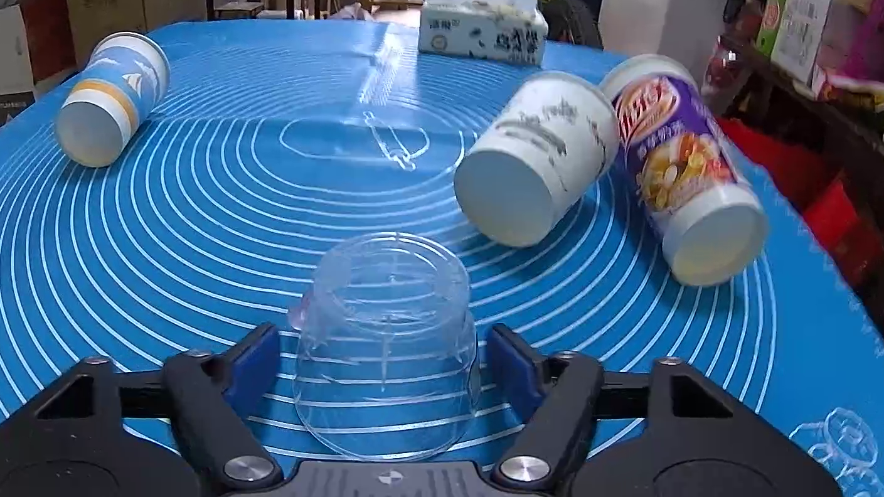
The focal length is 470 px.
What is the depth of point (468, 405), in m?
0.14
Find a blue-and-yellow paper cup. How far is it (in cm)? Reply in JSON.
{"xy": [113, 98], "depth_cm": 23.0}
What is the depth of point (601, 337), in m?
0.16
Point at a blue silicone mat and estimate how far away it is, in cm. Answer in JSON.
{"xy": [241, 236], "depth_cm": 20.3}
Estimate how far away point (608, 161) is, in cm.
21.6
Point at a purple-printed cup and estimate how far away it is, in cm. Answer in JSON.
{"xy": [684, 167], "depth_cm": 17.9}
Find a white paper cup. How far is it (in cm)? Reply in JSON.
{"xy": [536, 158], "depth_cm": 17.8}
